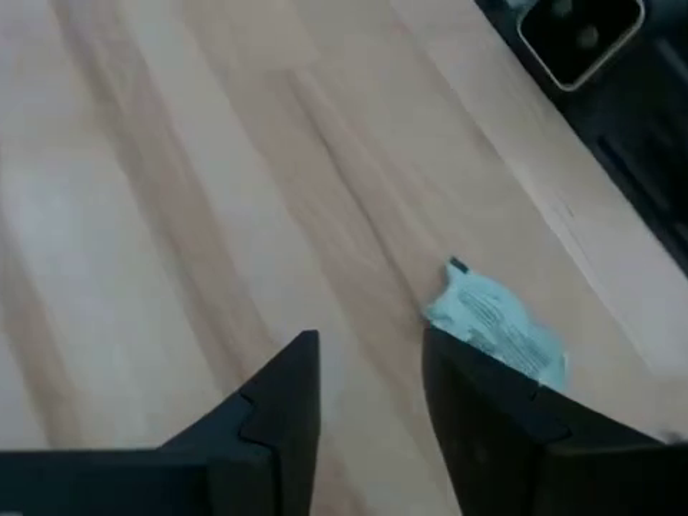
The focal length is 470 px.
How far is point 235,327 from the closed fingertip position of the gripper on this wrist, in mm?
58

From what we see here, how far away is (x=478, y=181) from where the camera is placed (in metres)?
0.198

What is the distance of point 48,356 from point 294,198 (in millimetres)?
96

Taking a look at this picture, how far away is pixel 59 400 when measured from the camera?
13.0 cm

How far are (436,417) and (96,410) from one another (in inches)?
3.87

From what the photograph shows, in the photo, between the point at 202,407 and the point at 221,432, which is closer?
the point at 221,432

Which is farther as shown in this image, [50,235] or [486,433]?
[50,235]

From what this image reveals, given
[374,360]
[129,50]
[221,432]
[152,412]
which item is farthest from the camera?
[129,50]

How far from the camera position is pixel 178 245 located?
0.513 feet

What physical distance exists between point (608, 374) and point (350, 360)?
0.100m

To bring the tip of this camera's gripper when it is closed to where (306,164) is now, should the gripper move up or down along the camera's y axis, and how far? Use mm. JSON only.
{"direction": "up", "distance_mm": 57}

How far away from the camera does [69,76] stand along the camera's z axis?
6.78 inches

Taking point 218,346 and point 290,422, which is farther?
point 218,346

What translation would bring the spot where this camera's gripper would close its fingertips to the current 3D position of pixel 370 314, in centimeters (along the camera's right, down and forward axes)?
(0.4, 0.0, 5.4)

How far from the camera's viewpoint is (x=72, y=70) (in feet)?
0.568

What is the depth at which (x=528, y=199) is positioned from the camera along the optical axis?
20.1 cm

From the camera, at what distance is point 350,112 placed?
0.196 metres

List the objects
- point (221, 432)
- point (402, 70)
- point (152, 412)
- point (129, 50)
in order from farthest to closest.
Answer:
1. point (402, 70)
2. point (129, 50)
3. point (152, 412)
4. point (221, 432)

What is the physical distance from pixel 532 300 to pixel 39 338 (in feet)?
0.561

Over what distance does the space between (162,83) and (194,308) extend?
9.4cm

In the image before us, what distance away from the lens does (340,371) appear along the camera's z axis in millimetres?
153

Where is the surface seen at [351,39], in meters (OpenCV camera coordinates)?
(0.003, -0.100, 0.214)

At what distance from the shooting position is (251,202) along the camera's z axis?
0.169 metres

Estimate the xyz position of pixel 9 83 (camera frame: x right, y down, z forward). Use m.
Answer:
(-0.124, -0.064, 0.165)

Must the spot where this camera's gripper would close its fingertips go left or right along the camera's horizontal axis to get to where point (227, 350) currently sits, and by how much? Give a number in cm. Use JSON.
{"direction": "left", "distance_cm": 4.3}

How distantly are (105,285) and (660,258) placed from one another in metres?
0.222

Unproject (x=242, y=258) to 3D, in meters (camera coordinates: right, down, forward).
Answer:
(-0.035, 0.000, 0.160)
